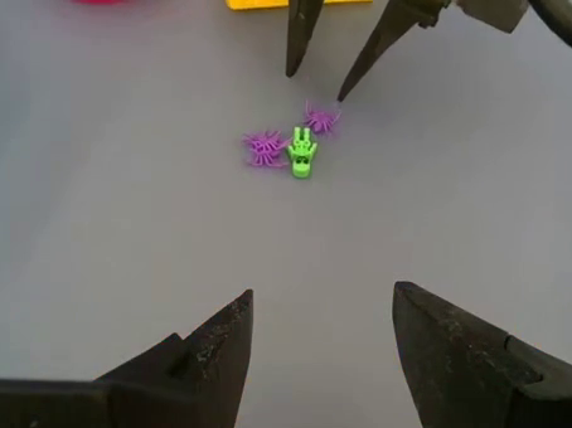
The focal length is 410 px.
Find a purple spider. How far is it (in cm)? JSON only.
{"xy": [265, 144], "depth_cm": 26.8}
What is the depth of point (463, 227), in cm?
26.4
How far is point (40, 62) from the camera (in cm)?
28.5
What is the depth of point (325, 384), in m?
0.220
